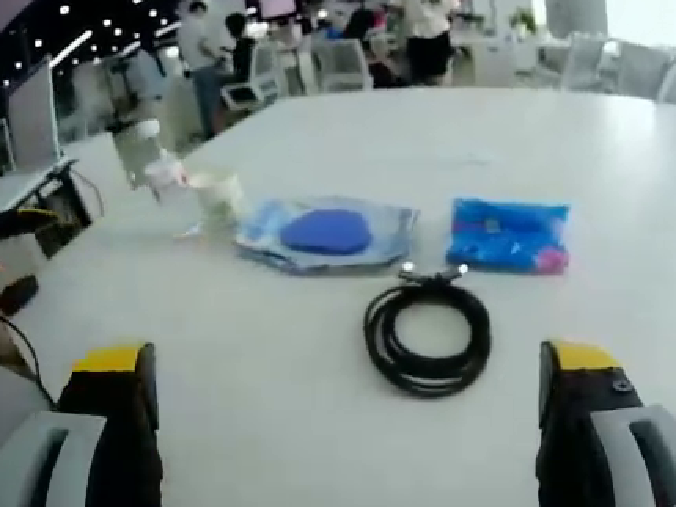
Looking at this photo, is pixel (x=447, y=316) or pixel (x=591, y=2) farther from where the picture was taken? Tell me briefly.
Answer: Of pixel (x=447, y=316) and pixel (x=591, y=2), the more remote from the camera is pixel (x=591, y=2).
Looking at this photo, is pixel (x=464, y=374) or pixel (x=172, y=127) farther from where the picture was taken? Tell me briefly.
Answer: Of pixel (x=464, y=374) and pixel (x=172, y=127), the more remote from the camera is pixel (x=172, y=127).
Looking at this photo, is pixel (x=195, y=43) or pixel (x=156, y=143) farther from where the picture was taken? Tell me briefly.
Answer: Of pixel (x=195, y=43) and pixel (x=156, y=143), the more remote from the camera is pixel (x=195, y=43).
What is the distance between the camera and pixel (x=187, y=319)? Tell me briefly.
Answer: Pixel (x=187, y=319) is at a depth of 325 millimeters.
